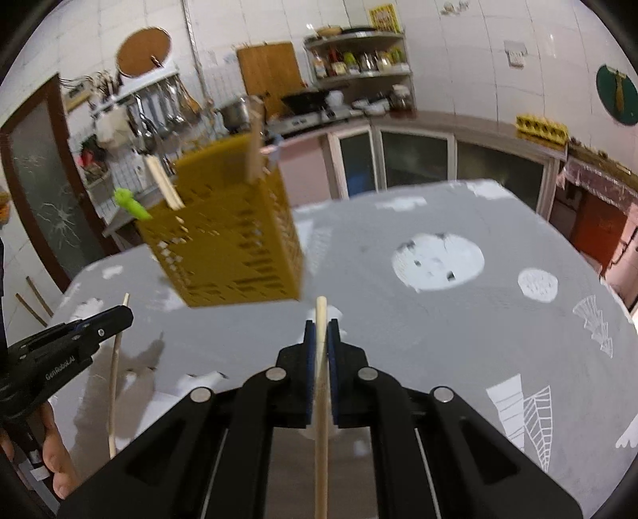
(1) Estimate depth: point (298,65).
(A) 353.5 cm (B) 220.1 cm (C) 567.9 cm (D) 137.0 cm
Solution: D
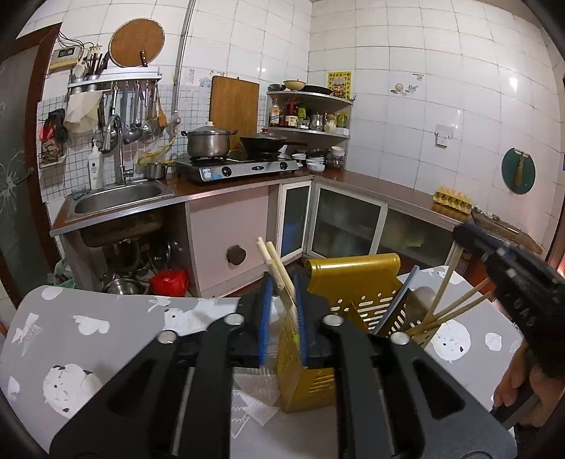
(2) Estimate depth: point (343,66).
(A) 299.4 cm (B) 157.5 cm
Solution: B
